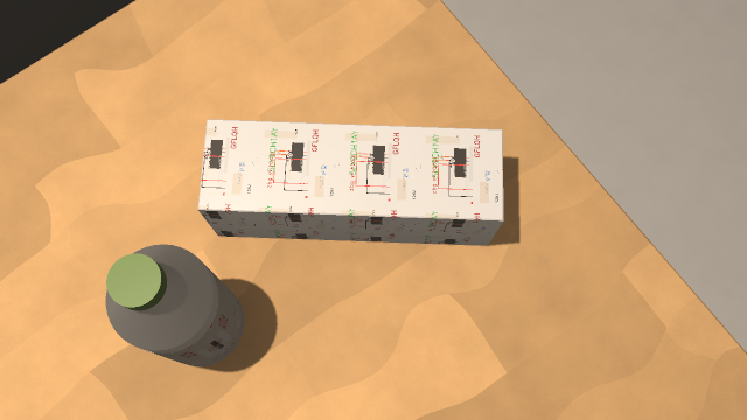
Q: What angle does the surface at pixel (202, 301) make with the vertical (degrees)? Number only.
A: 30
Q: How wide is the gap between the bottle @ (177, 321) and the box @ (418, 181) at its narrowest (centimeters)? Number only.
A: 4
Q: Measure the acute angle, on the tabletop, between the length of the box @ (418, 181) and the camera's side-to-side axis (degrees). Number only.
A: 2
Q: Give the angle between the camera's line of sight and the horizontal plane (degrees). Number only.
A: 74
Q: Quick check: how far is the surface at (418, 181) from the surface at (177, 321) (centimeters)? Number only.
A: 19
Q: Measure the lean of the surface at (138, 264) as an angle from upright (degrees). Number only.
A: 90
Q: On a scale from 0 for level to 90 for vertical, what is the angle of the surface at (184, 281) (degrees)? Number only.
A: 60
